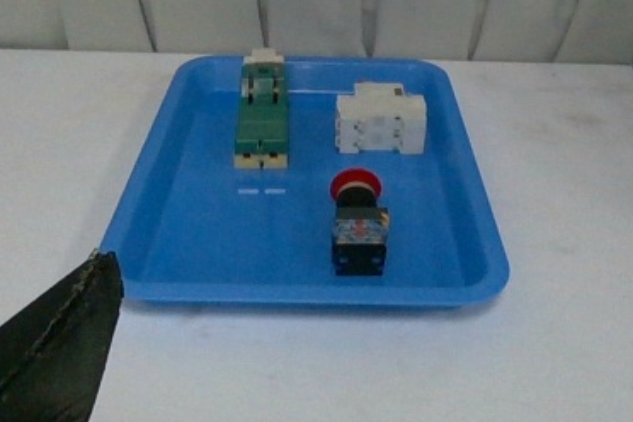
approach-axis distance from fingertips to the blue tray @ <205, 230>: 12 inches
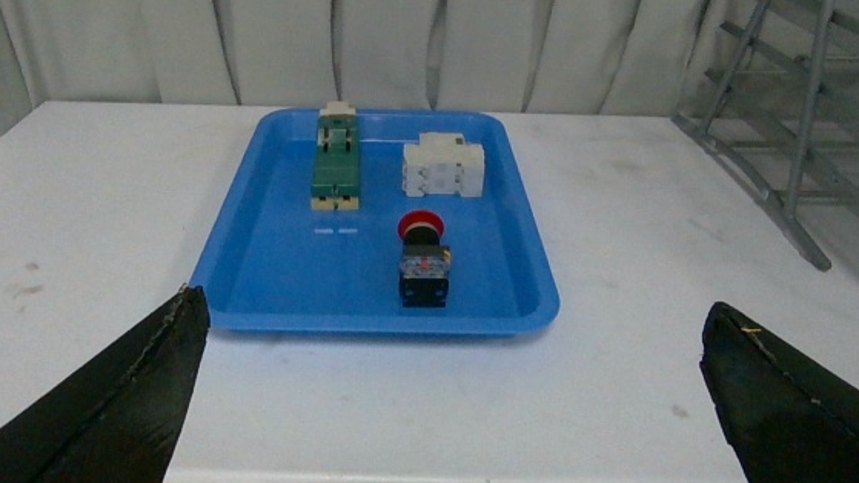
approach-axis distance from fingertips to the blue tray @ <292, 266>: 12 inches
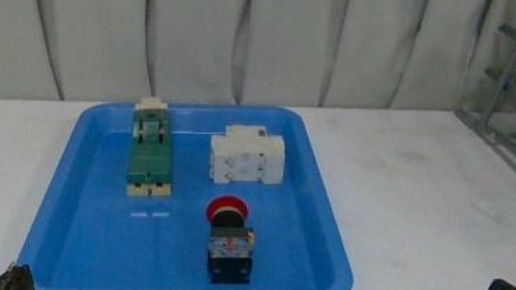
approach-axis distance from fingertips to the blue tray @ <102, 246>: 12 inches
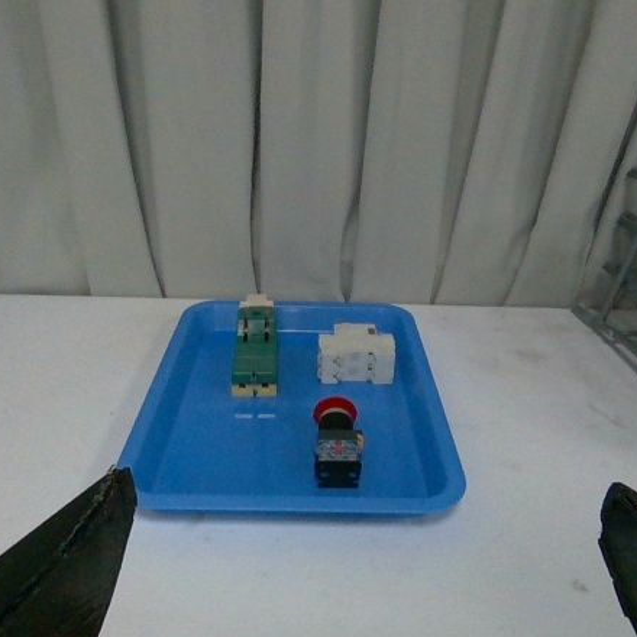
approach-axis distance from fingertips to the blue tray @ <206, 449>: 12 inches
